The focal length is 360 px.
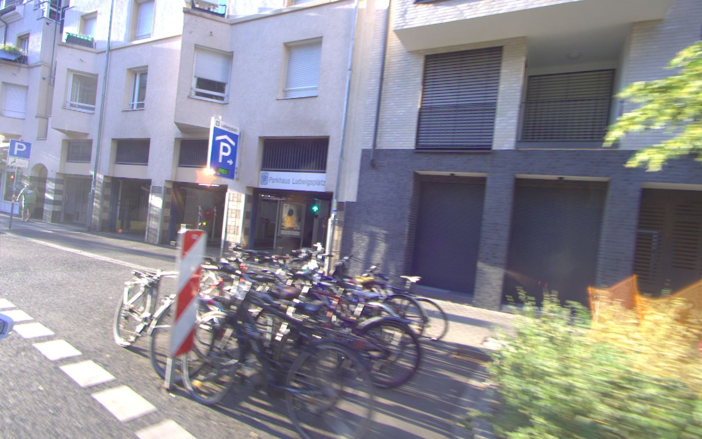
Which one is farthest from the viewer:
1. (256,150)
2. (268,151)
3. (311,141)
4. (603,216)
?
(268,151)

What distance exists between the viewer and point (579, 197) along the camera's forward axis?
25.2 ft

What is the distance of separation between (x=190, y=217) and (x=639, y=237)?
61.4ft

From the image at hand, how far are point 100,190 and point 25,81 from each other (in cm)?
928

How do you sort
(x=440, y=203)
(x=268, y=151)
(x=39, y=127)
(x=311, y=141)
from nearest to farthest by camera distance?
(x=440, y=203)
(x=311, y=141)
(x=268, y=151)
(x=39, y=127)

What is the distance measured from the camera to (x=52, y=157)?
1708cm

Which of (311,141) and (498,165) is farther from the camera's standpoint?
(311,141)

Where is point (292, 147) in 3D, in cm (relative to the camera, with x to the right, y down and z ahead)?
(-205, -266, 1225)

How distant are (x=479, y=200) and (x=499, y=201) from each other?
0.82 meters

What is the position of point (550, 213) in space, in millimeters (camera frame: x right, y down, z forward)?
(4349, -343, 7940)

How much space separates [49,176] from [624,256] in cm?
2225

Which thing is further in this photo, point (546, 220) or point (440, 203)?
point (440, 203)

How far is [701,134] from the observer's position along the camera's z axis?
2500 mm

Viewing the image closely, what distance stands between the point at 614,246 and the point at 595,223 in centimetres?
83

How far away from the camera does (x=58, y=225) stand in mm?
16608

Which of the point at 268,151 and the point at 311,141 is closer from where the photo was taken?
the point at 311,141

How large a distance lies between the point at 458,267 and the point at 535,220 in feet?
6.53

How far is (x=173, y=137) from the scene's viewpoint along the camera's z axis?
13006 mm

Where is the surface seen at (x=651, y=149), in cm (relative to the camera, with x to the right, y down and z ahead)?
(225, -58, 272)

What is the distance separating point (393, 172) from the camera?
9000mm

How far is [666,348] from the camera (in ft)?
11.8

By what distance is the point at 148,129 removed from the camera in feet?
44.8

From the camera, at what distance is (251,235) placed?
38.2 feet
